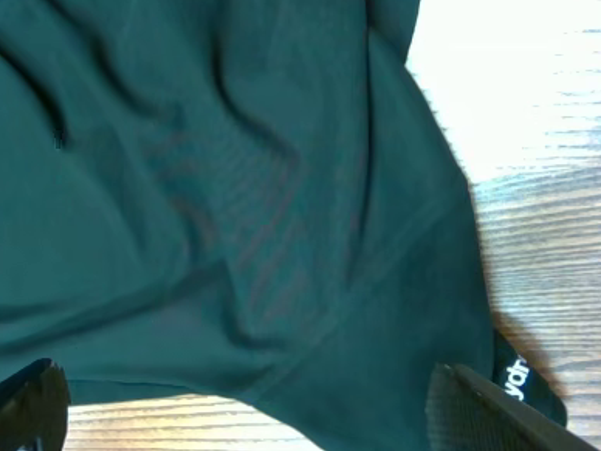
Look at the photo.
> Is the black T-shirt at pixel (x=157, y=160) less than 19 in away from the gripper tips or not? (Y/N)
Y
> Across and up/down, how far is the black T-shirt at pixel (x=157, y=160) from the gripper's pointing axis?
2.3 in left, 1.5 in down
